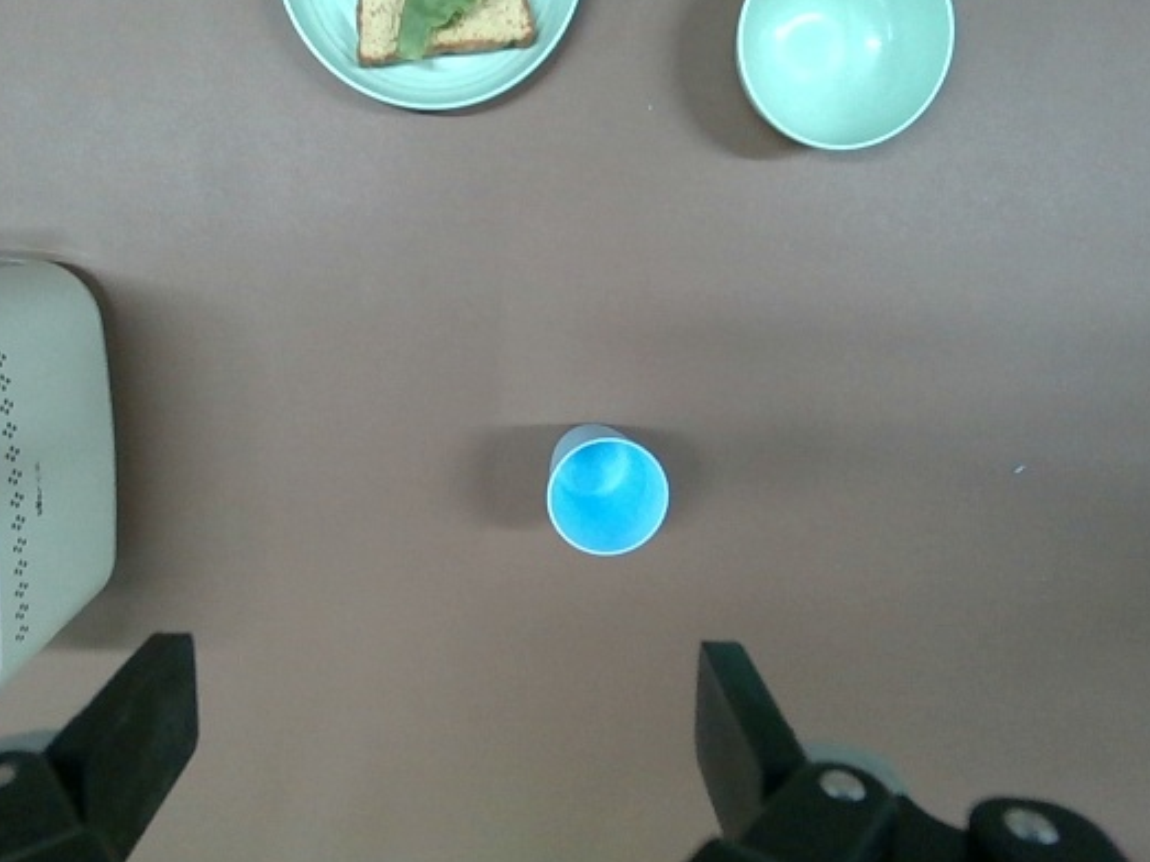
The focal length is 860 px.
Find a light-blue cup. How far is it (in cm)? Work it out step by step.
Pixel: (610, 489)
Opposite edges: (548, 490), (667, 490)
Size in the image = 667 - 548 = 119 px
Real size: about 8.3 cm
Distance = focal length * real size / size in the image = 860 * 8.3 / 119 = 60.0 cm
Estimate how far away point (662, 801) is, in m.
0.67
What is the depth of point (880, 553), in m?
0.64
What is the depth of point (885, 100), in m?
0.56
